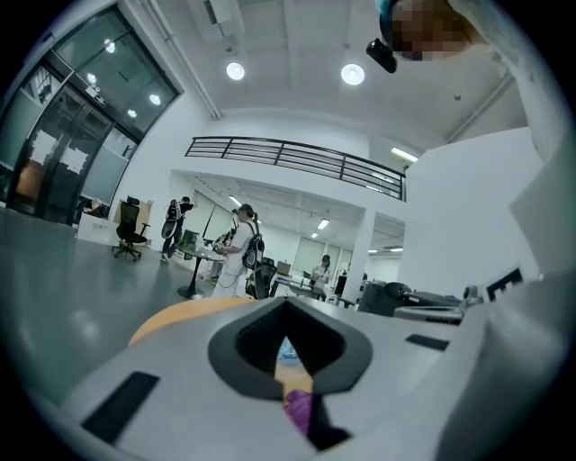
Point column 174, row 318 has a depth from the camera of 0.38 metres.
Point column 363, row 250 has a depth from the camera of 2.27 metres.
Point column 220, row 140 has a depth from the camera of 3.29 metres.
Point column 180, row 175 has a depth from the camera of 3.46 metres.
Point column 248, row 176 has a depth from the camera of 2.76 metres.
Point column 290, row 285 has a depth from the camera of 2.39 metres.
Measured in 3D, the distance from point column 290, row 285 to point column 248, row 176 is 2.37 metres.
